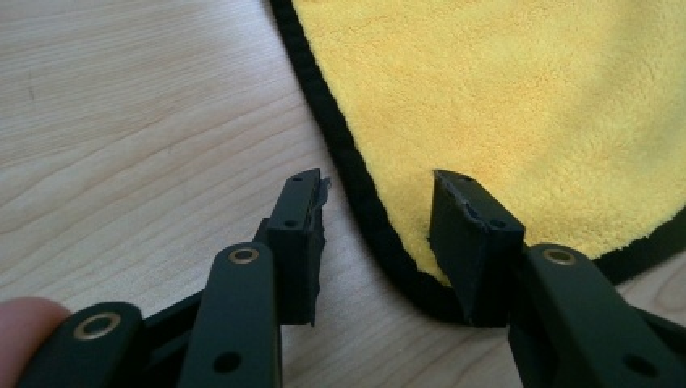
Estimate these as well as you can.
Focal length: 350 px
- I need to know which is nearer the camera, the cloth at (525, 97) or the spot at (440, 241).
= spot at (440, 241)
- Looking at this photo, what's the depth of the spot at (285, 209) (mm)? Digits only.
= 79
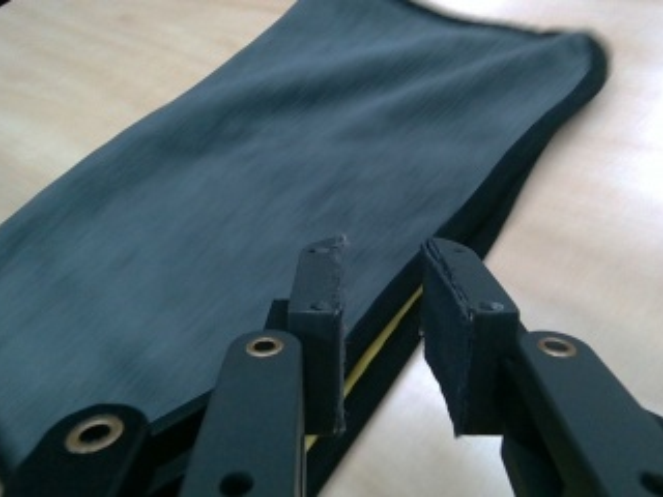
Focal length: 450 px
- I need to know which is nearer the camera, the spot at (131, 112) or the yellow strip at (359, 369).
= yellow strip at (359, 369)
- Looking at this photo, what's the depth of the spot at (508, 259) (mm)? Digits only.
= 166
